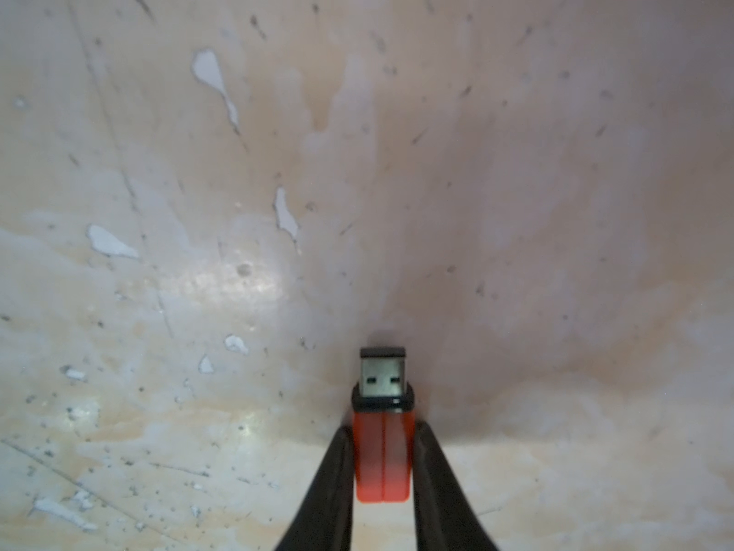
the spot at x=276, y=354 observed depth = 8.9 centimetres.
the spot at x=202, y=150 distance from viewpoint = 6.7 centimetres.
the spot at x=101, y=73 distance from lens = 6.2 centimetres.
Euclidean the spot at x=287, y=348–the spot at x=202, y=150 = 5.0 centimetres.
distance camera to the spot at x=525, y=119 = 6.3 centimetres.
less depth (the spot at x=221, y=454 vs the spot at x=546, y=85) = The spot at x=546, y=85.
